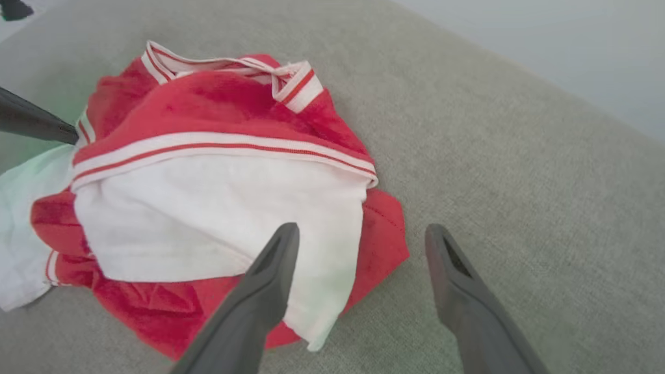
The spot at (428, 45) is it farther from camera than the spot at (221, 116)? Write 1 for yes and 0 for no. 1
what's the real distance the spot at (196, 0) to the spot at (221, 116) 26.3 centimeters
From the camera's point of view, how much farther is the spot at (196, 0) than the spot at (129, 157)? 20.4 centimeters
